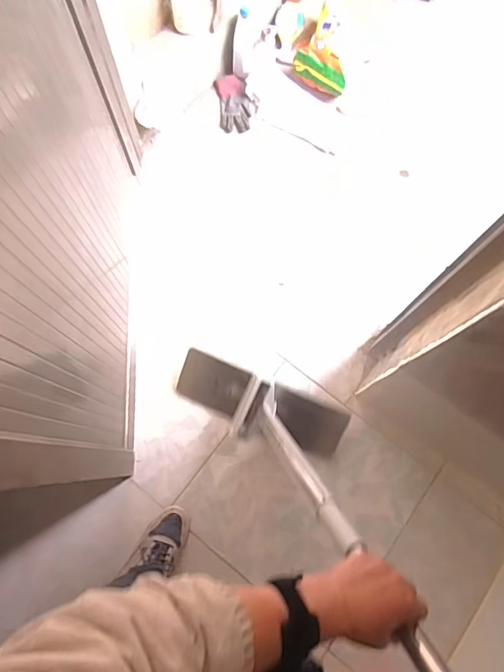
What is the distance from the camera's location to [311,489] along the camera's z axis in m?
0.71

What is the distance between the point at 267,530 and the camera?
1147 millimetres

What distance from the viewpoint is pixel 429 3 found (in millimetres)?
1629

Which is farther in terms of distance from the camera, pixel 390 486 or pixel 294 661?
pixel 390 486

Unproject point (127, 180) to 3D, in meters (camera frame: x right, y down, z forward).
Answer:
(-0.335, -0.417, 1.247)

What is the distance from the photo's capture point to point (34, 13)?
686 millimetres

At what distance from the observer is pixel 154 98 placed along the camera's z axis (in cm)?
133.6

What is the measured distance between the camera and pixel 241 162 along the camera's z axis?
1.48 metres

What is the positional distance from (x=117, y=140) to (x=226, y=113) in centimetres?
49.8

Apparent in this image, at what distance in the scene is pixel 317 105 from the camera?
1.51 metres

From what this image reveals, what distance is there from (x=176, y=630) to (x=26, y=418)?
1.359ft

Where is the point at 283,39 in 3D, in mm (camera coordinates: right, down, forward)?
(105, -987, 1547)

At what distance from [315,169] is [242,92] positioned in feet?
1.13

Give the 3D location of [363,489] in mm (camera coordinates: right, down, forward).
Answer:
(282, 390, 1181)

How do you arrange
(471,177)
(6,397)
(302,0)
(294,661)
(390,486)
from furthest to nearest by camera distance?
(302,0)
(471,177)
(390,486)
(6,397)
(294,661)

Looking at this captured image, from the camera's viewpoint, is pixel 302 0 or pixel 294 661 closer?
pixel 294 661

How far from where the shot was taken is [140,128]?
130.9 centimetres

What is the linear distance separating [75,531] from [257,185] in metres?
1.09

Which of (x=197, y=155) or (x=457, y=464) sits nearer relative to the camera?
(x=457, y=464)

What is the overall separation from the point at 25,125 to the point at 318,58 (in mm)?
1076

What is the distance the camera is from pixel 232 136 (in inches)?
58.40

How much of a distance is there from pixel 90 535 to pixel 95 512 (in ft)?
0.17

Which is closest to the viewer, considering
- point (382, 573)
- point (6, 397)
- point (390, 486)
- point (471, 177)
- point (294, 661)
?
point (294, 661)
